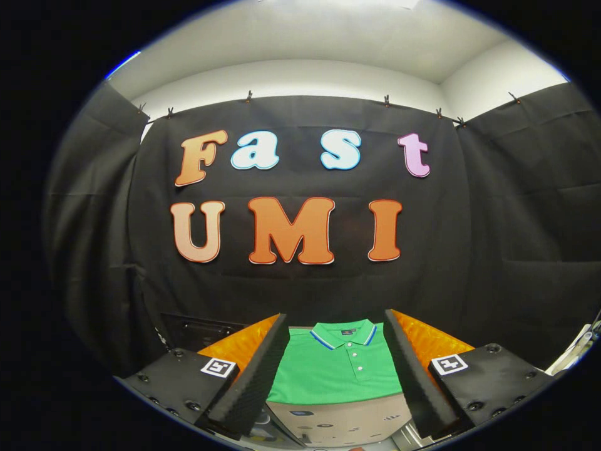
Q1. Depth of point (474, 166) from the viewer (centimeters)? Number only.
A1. 81.2

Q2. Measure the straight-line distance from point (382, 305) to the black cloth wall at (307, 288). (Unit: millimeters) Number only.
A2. 378

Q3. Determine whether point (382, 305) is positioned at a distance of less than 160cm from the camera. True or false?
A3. True

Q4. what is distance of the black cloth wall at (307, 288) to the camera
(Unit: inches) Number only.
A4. 33.7

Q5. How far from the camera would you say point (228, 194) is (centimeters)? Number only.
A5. 89.0

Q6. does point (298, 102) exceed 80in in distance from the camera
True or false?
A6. False

